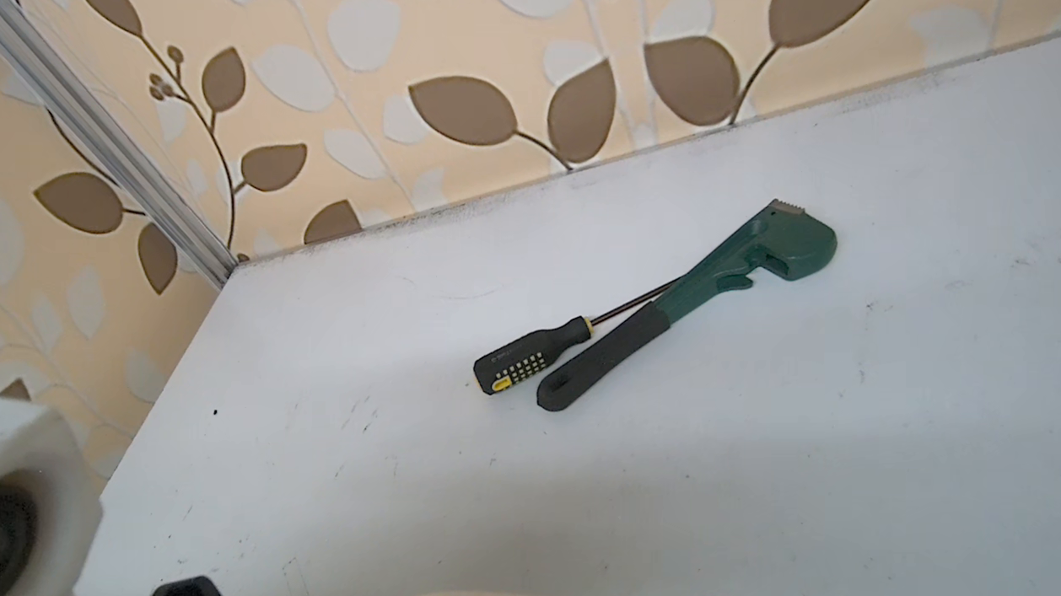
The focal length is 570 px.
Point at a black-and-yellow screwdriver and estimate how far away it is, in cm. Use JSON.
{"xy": [532, 361], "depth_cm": 41.8}
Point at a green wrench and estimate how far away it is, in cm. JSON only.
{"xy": [681, 303], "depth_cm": 40.1}
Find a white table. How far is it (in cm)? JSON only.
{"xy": [951, 504], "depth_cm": 27.4}
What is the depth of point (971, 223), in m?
0.36
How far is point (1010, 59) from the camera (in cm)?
43.3
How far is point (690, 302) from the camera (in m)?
0.40
